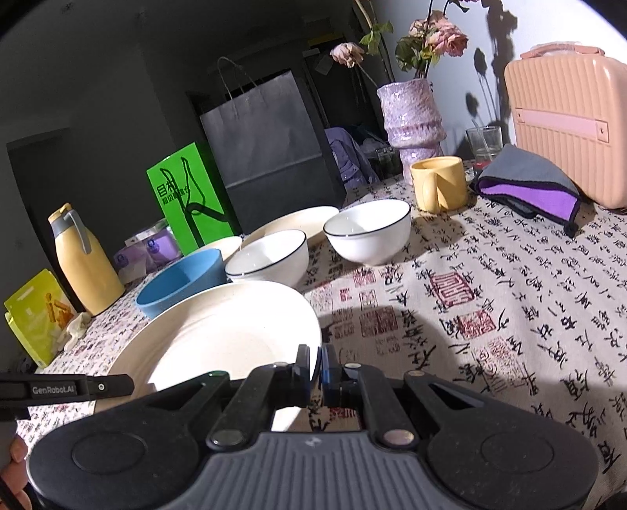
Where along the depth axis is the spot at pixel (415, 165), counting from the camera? 47.9 cm.
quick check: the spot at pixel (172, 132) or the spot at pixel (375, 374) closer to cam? The spot at pixel (375, 374).
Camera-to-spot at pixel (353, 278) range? 36.0 cm.
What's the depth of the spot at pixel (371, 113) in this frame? 275.3 cm.
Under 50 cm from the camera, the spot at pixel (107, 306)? No.
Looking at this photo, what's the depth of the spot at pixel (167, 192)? 67.5 cm.
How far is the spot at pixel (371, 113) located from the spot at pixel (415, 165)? 283.6 cm.
